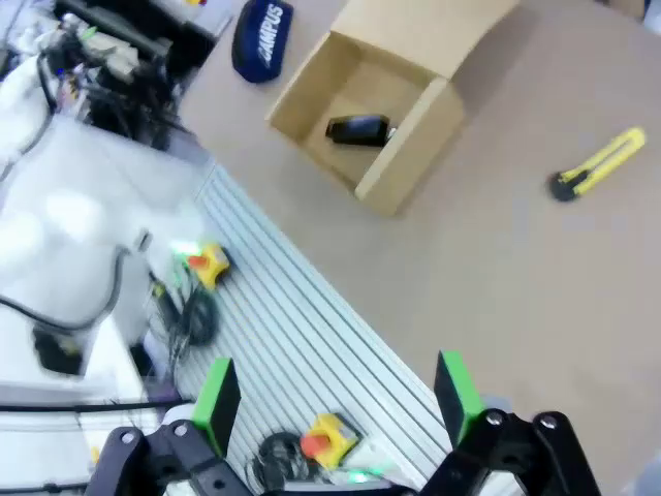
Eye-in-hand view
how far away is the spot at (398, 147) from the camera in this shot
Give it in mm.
424 mm
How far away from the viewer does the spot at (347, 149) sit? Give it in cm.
57.6 cm
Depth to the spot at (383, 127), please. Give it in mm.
490 mm
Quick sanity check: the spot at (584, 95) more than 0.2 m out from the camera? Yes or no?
Yes
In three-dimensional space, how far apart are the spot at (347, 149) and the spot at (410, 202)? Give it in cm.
14.6 cm
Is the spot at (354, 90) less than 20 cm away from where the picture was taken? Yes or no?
No
